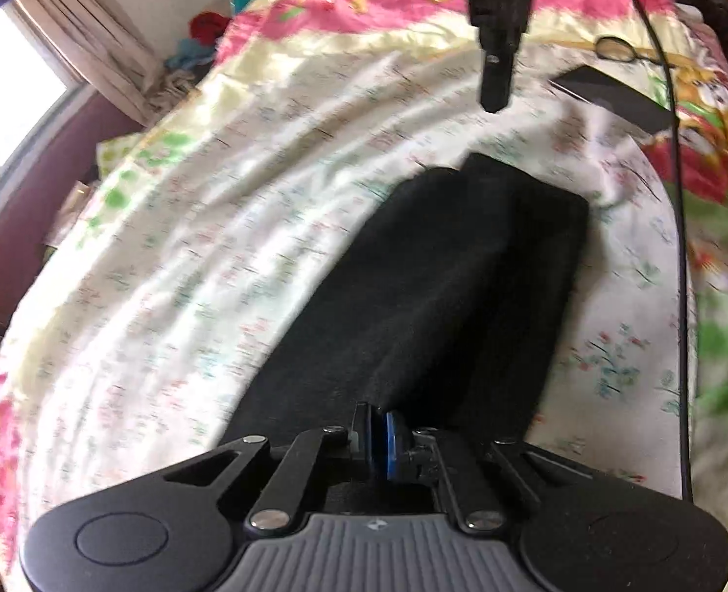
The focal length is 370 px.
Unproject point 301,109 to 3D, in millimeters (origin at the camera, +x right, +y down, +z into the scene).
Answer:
(-95, -283, 493)

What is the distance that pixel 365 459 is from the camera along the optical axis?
0.095m

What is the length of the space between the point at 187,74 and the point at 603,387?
202.2cm

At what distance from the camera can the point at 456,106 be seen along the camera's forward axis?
0.363 metres

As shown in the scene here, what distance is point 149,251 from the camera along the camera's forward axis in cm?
46.4

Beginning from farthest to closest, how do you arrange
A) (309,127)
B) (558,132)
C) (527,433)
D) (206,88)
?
(206,88)
(309,127)
(558,132)
(527,433)

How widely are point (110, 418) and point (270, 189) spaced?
0.326 m

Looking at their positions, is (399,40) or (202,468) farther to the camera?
(399,40)

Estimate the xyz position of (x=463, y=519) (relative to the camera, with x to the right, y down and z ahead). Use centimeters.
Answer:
(1.8, 4.0, 5.4)

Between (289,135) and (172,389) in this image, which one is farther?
(289,135)

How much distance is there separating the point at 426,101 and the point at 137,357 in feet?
1.472

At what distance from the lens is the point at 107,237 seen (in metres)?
0.490

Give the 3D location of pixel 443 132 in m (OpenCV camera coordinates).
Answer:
(0.080, -0.169, 0.341)

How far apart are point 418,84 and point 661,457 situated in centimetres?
48.7

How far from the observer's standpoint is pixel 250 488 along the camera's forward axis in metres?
0.072

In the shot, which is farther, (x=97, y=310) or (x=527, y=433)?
(x=97, y=310)

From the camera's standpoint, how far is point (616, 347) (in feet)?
0.541

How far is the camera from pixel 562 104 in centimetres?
29.9

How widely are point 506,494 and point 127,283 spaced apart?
21.30 inches

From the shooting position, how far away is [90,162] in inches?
54.69

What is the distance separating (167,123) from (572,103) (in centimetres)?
81.1

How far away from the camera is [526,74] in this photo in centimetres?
36.8

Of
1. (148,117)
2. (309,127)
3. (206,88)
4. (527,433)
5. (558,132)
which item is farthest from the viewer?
(148,117)
